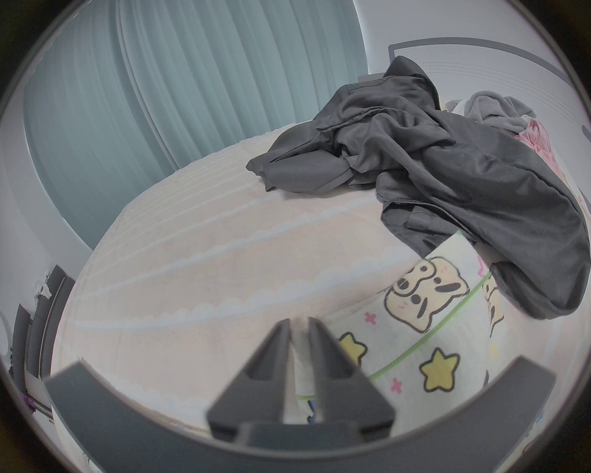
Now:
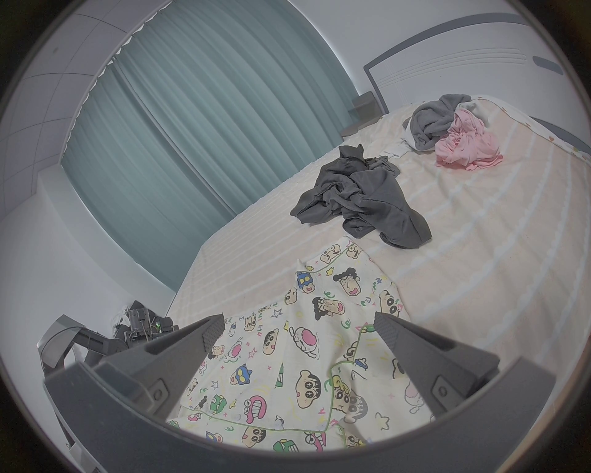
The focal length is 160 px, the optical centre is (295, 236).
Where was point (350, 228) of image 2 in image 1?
[405, 227]
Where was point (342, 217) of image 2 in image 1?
[373, 197]
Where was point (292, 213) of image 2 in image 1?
[251, 166]
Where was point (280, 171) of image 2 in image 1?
[249, 127]
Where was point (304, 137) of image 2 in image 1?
[291, 95]
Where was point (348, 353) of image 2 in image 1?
out of view
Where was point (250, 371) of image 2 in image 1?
out of view
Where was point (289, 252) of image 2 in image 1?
[223, 255]
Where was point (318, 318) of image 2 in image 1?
out of view
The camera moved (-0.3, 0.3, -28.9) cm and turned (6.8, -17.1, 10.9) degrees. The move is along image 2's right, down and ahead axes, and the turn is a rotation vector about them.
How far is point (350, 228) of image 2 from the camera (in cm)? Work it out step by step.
In image 1: (405, 227)
Lens distortion: too large to triangulate
Estimated depth ≈ 38.5 cm
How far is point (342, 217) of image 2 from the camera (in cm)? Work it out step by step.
In image 1: (373, 197)
Lens distortion: small
Without the rotation = (373, 197) rotated by (-6.8, 17.1, -10.9) degrees = (431, 189)
Parallax in x = 431 - 342 = 89 px
Pixels from centre = 431 - 295 = 136 px
Depth = (focal length · move right - pixels from centre · move ahead) / parallax = (160 · (-0.3) - 136 · (-28.9)) / 89 = (-48 - (-3930.4)) / 89 = 3882.4 / 89 = 43.6 cm
